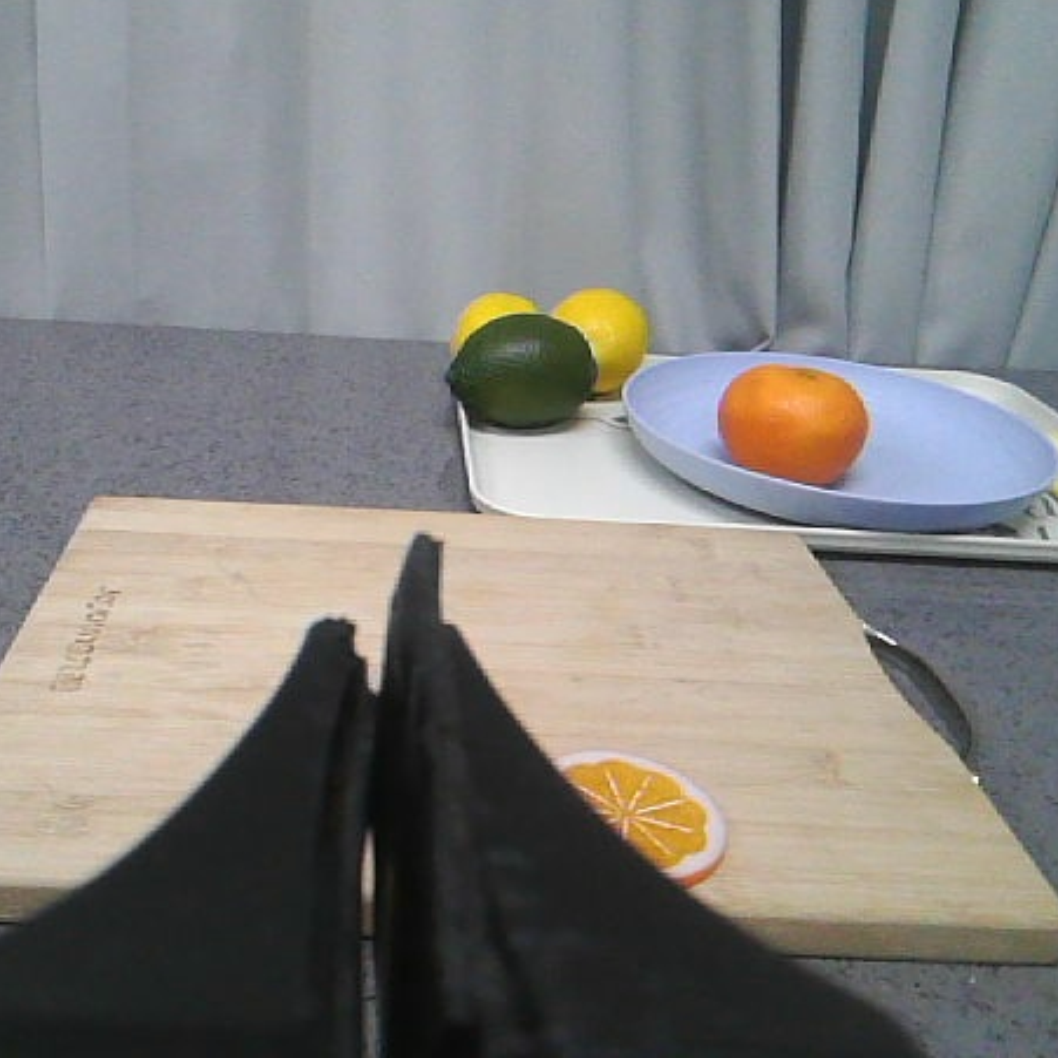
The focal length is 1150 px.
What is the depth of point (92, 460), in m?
0.619
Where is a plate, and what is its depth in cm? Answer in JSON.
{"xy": [948, 460], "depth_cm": 65.9}
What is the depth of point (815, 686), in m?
0.428
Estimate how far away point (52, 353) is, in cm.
77.7
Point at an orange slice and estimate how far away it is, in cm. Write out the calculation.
Location: (658, 810)
Edges: (587, 752), (721, 862)
Span in pixels = sqrt((721 - 587)^2 + (862 - 752)^2) = 173 px
Physical span ≈ 5.4 cm
Distance from the camera = focal length * physical span / span in pixels = 1150 * 5.4 / 173 = 35.9 cm
